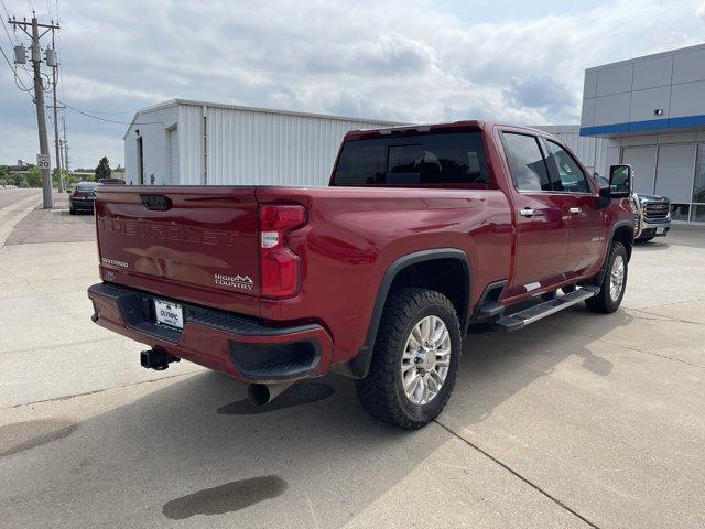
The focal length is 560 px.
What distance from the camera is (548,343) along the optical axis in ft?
17.4

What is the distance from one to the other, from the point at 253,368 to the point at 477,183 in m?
2.35

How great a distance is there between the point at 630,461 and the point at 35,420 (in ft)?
11.9

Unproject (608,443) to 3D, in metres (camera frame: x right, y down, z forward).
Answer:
(1.52, 1.06, 3.31)

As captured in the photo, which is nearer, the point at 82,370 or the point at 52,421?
the point at 52,421

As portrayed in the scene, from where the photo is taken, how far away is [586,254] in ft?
17.9

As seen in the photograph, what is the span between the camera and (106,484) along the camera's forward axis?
288 centimetres

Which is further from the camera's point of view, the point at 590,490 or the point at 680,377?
the point at 680,377

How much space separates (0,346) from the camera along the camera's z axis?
16.5ft

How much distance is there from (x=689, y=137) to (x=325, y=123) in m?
12.9

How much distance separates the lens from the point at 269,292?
259 cm

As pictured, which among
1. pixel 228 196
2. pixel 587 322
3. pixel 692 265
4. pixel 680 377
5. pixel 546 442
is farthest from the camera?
pixel 692 265

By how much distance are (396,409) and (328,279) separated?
0.97 m

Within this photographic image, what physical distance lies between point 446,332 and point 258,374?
4.61ft

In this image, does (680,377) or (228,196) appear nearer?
(228,196)

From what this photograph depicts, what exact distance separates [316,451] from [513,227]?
2135 mm

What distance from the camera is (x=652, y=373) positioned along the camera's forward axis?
450cm

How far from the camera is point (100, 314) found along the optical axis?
3605 mm

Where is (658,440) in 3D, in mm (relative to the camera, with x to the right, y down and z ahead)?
(1837, 1056, 3354)

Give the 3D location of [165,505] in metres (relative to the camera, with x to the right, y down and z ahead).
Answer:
(-0.90, 1.16, 2.69)

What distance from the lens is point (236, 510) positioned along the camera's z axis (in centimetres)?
264

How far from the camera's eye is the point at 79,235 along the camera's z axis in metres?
14.8

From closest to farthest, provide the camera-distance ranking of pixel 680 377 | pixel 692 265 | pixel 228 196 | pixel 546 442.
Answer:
pixel 228 196 < pixel 546 442 < pixel 680 377 < pixel 692 265
